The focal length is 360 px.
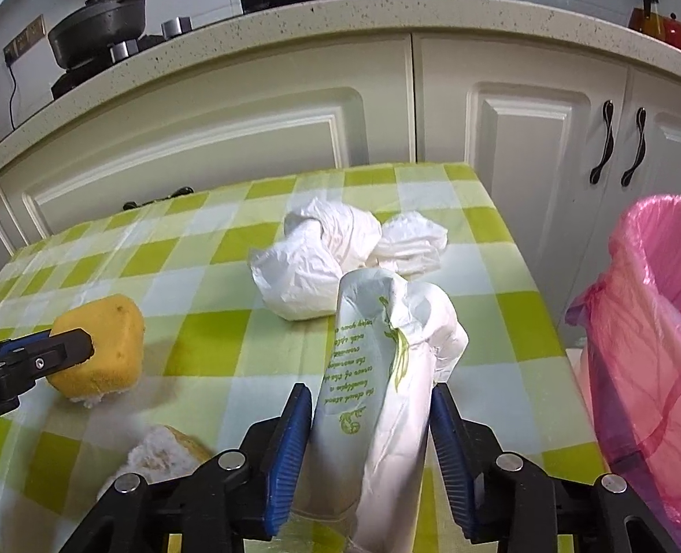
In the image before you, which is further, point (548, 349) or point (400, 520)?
point (548, 349)

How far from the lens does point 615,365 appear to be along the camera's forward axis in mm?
147

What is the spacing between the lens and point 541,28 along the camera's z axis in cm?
27.0

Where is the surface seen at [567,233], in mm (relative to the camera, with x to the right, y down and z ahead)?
(353, -76, 477)

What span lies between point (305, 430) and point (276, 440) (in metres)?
0.018

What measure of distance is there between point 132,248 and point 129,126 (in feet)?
0.594

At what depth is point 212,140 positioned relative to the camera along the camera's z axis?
41.6cm

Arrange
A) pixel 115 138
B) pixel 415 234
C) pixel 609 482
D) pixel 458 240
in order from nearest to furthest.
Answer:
pixel 609 482, pixel 415 234, pixel 458 240, pixel 115 138

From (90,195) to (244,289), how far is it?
0.409m

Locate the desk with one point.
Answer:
[78,249]

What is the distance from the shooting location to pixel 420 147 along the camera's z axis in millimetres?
417

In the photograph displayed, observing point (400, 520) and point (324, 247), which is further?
point (324, 247)

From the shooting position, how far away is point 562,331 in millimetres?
619

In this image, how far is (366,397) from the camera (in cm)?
9.6

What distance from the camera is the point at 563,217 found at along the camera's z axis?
18.12 inches

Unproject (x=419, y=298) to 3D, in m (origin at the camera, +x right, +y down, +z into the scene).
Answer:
(0.023, 0.006, 0.104)

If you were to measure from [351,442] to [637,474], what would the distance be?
16.1cm

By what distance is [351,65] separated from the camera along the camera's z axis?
0.350m
